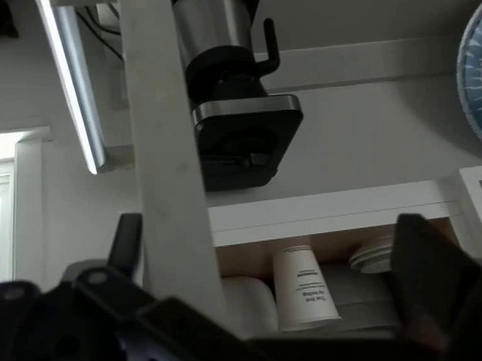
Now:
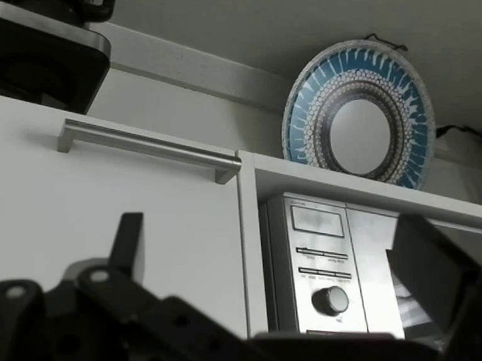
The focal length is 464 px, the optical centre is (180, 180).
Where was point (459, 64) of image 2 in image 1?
out of view
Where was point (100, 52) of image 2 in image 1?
[293, 110]
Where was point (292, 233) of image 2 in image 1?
out of view
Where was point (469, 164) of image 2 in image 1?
out of view
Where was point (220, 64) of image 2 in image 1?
[372, 49]
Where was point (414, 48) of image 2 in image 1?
out of view
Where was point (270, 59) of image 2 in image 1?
[422, 27]
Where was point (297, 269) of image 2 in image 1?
out of view
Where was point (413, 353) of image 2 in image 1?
on the gripper
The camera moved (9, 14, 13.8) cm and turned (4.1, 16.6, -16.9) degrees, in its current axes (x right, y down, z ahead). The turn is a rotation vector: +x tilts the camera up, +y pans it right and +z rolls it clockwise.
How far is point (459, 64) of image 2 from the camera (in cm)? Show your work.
Match in image 1: out of view, so can't triangulate
Depth by eye ~ 110.4 cm
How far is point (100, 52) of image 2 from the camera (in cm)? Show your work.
Match in image 1: (293, 110)
Lens distortion: small
Corrected for the turn = (293, 110) rotated by (-4.1, -16.6, 16.9) degrees = (168, 160)
Disparity in y = 160 - 52 = 108 px
Pixels from centre = 160 - 180 = -20 px
Depth = (focal length * move down - pixels from centre * move ahead) / disparity = (464 * 14 - (-20) * 13.8) / 108 = (6496 - (-276)) / 108 = 6772 / 108 = 62.7 cm
